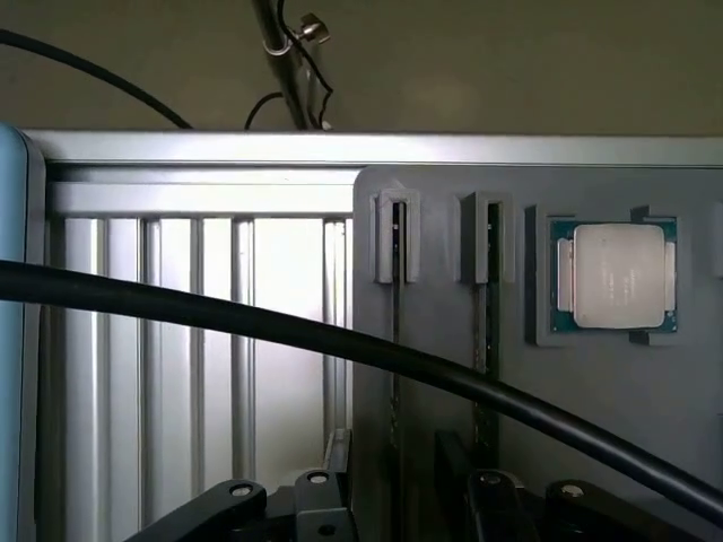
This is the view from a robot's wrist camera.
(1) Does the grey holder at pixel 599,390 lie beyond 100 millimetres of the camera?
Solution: Yes
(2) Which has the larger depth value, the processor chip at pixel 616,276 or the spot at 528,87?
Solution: The spot at 528,87
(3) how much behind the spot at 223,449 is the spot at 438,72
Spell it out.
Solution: Eight hundred eighty-seven millimetres
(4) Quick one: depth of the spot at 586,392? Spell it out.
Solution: One hundred ninety millimetres
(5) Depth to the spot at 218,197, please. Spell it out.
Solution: One hundred ninety-four millimetres
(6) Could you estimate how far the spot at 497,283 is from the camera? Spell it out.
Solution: One hundred sixty-six millimetres
